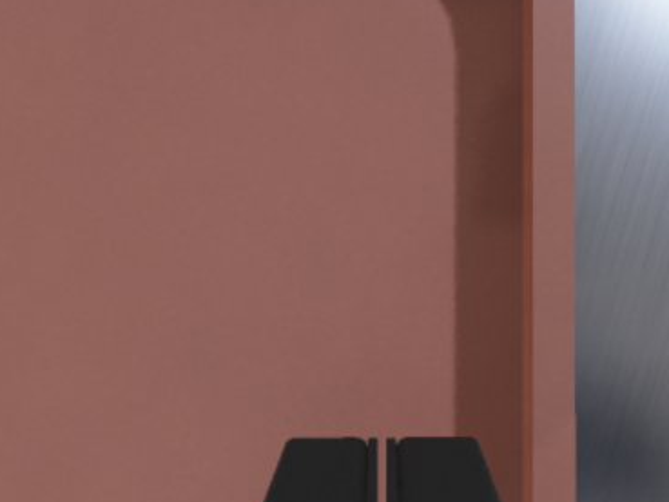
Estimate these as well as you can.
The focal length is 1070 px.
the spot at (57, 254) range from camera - 17.0 cm
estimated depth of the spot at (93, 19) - 16.8 cm
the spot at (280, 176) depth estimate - 16.4 cm
